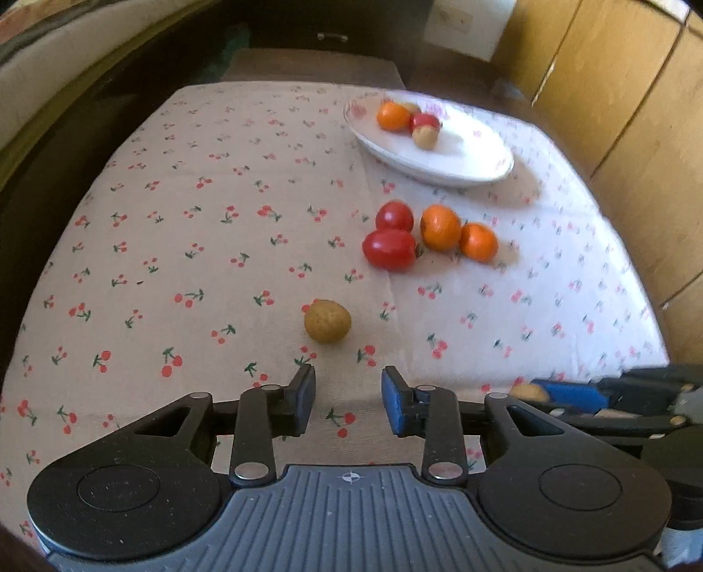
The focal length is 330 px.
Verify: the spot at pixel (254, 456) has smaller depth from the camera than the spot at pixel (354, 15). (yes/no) Yes.
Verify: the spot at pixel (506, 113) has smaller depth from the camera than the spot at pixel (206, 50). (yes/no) No.
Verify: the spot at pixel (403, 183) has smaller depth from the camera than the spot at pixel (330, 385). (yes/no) No.
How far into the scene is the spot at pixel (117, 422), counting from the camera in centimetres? 13.6
